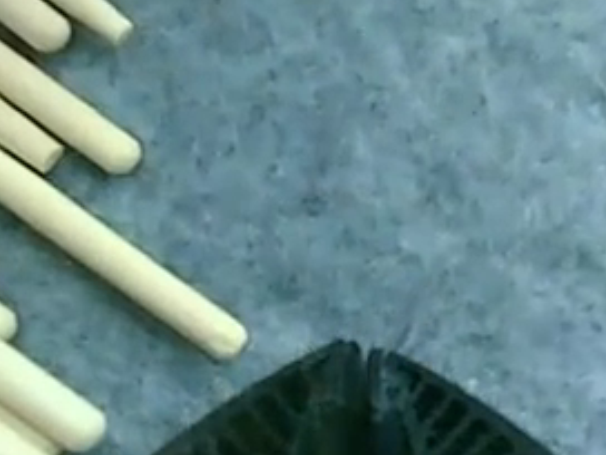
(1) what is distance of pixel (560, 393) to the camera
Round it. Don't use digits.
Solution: Fourteen centimetres.
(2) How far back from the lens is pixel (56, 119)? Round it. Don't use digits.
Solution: Fourteen centimetres.
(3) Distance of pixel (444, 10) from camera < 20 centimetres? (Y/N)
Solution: Y.
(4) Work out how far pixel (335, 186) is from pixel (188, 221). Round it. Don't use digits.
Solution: Two centimetres.
